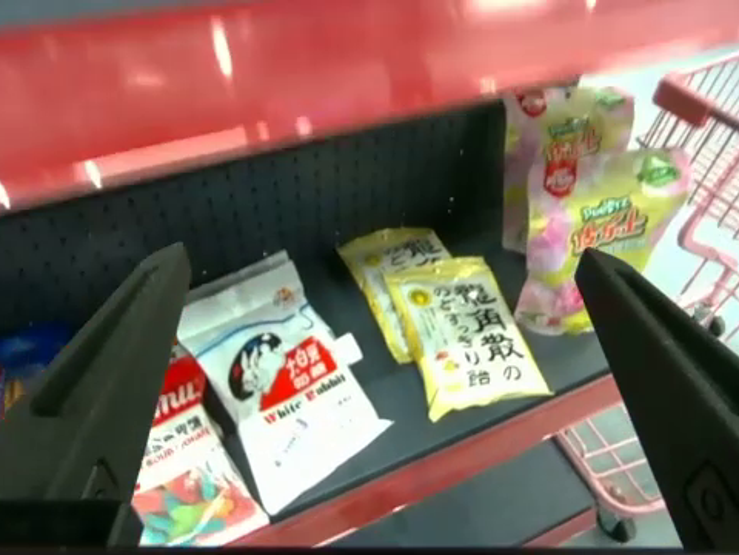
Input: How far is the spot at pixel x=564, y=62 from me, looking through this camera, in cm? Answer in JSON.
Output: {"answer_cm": 18.4}
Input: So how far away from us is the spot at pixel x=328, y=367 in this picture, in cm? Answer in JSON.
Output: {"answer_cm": 49.6}
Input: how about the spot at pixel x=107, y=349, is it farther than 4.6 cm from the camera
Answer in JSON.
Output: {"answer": true}
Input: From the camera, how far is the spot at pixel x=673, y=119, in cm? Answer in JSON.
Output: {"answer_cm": 61.4}
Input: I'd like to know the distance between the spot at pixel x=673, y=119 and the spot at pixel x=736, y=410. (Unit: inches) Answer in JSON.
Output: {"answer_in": 25.3}
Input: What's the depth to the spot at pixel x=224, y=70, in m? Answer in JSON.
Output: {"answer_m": 0.144}
